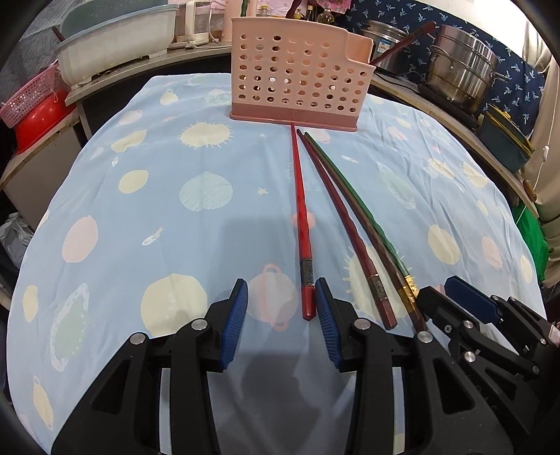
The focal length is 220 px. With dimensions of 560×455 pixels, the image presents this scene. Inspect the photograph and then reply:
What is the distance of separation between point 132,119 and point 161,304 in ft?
0.998

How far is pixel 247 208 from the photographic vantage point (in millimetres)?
170

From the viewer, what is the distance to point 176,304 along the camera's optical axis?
0.376ft

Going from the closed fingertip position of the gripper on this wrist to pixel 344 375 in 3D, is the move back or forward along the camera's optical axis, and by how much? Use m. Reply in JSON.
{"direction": "back", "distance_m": 0.032}

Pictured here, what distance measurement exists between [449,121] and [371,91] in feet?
0.907

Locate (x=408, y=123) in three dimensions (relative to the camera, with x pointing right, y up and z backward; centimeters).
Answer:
(26.3, 21.3, -34.8)

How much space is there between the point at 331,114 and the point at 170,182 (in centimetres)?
22.2

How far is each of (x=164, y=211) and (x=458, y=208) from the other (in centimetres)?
32.6

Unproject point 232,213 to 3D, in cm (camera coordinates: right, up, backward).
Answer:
(-3.7, 1.1, -16.5)

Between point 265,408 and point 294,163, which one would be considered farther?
point 294,163

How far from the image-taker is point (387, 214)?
18.4 cm

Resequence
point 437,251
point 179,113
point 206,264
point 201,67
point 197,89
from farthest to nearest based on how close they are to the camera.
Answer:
point 201,67 > point 197,89 > point 179,113 > point 437,251 > point 206,264

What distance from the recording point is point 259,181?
19.1 cm

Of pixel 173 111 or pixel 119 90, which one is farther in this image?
pixel 119 90

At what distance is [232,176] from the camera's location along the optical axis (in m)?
0.191

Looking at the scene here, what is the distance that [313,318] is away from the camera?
12.1cm

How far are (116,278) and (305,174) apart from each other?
7.32 inches

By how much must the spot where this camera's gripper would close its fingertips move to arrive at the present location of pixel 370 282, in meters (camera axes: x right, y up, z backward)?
(0.063, -0.003, -0.007)

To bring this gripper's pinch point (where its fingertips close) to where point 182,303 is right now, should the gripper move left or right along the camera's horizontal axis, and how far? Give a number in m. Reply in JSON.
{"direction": "left", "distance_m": 0.060}

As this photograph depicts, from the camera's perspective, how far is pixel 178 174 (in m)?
0.185

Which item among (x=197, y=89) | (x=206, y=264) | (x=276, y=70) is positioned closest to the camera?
(x=206, y=264)

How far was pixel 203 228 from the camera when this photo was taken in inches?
6.02

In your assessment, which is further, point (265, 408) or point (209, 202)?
point (209, 202)

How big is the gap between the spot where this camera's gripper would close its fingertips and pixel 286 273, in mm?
10

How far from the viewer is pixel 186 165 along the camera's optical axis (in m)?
0.194

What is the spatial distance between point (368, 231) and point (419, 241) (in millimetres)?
57

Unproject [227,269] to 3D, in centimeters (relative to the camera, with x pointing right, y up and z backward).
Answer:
(-3.5, -2.8, -13.5)
